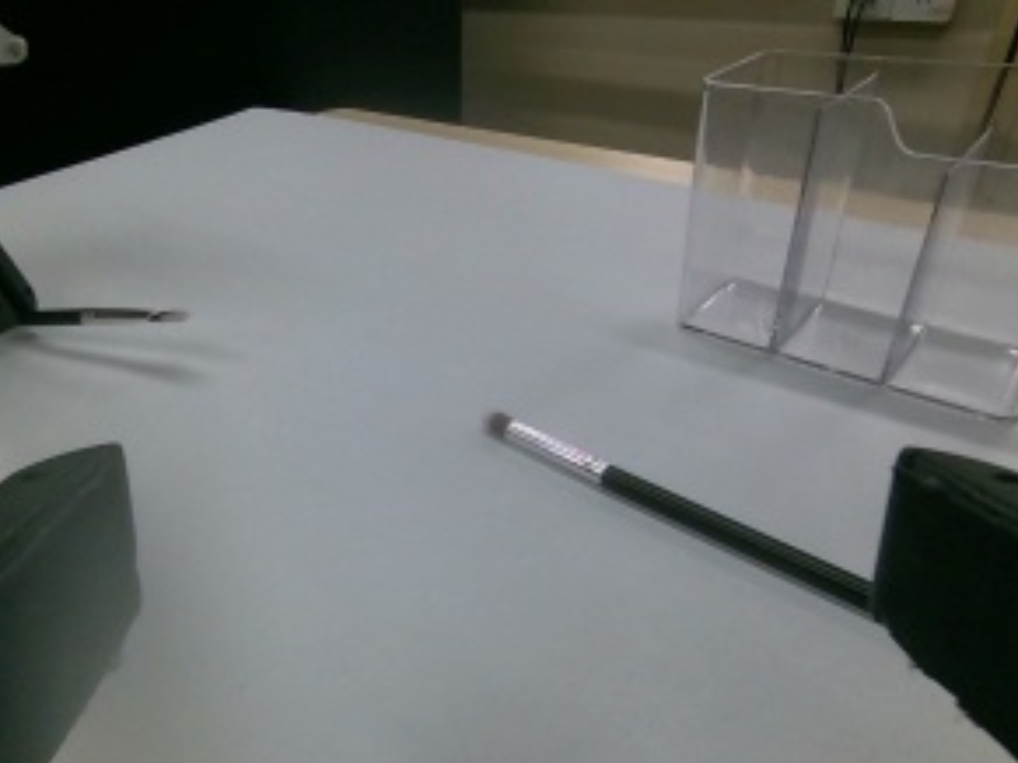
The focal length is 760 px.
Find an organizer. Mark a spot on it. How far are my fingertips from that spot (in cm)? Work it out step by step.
Where the fingertips would meet: pixel (493, 462), depth ≈ 11.2 cm
Organizer: pixel (911, 183), depth ≈ 24.1 cm
Ahead = object depth − fingertip depth = 24.1 − 11.2 = 12.9 cm
Right of the fingertips ≈ 14.4 cm
Down from the fingertips ≈ -8.1 cm
Straight-line distance = √(ahead² + right² + down²) = √(12.9² + 14.4² + (-8.1)²) = 21.0 cm
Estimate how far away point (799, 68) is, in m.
0.298
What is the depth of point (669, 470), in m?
0.254
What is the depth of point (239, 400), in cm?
30.7
